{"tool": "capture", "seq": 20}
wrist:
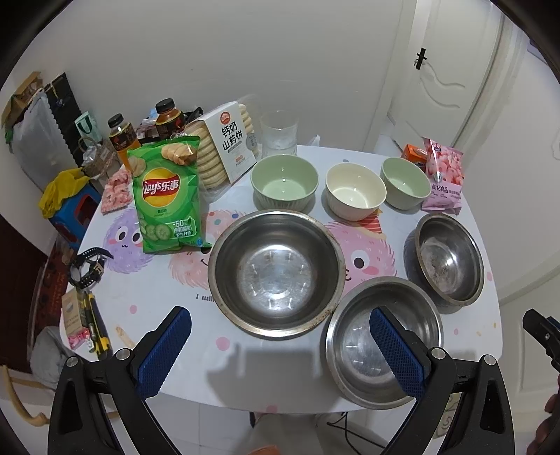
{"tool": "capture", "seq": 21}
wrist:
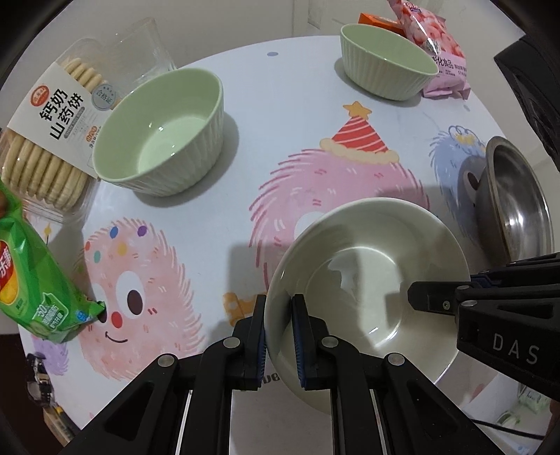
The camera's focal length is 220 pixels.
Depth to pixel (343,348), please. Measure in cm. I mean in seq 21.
About 7.1 centimeters

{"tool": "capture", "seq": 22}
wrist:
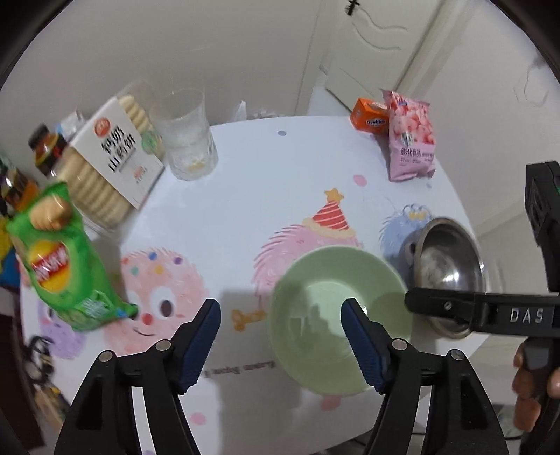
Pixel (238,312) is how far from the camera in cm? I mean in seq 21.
About 14.8 centimeters

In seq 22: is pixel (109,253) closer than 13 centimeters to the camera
No

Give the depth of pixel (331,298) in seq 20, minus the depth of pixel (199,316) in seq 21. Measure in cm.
11.4 centimeters

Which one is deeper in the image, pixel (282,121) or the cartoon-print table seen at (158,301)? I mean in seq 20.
Pixel (282,121)

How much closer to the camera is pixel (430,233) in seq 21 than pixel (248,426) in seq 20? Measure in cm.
61.7 centimeters

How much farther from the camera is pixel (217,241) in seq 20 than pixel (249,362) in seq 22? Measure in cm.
7.4 centimeters

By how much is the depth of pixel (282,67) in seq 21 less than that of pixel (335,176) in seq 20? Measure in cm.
19.0 centimeters

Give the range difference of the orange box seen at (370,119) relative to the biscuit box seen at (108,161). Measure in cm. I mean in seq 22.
About 15.5 centimeters

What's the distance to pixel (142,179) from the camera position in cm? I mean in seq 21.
About 11.0 centimeters

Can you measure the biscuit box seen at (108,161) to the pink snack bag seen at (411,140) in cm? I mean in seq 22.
About 45.2 centimeters

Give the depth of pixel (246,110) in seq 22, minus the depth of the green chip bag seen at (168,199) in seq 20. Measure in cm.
58.4 centimeters

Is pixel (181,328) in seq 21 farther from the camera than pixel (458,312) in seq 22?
Yes

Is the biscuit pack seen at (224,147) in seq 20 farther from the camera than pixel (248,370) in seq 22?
Yes

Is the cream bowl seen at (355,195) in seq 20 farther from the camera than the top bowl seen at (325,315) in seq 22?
Yes

